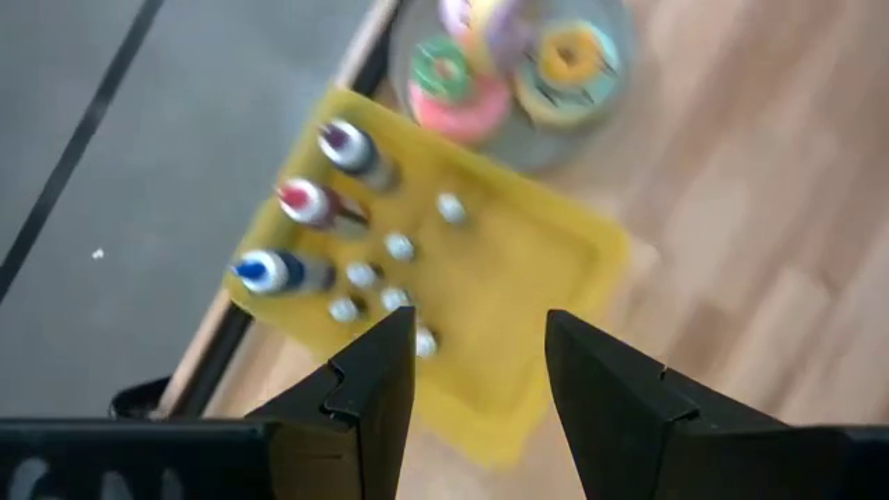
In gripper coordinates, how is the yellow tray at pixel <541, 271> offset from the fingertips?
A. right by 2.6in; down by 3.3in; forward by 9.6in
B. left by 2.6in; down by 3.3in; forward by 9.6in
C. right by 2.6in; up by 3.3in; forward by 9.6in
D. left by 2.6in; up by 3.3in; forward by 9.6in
A
